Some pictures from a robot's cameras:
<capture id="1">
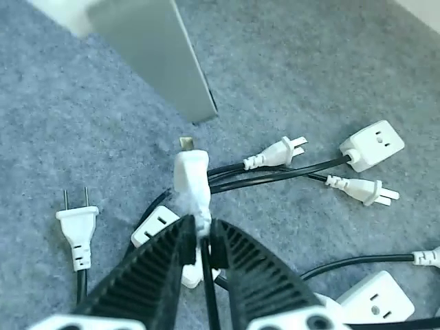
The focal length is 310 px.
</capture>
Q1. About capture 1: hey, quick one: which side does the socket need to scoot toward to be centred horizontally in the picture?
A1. left

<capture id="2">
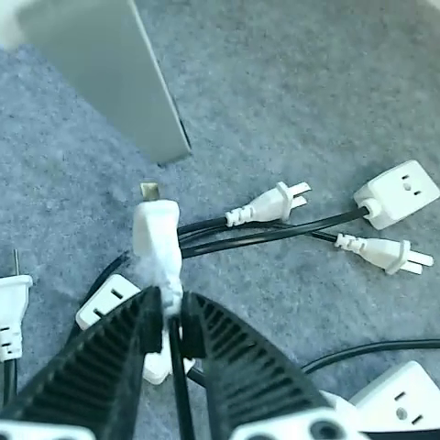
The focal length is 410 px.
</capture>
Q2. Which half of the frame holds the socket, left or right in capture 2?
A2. right

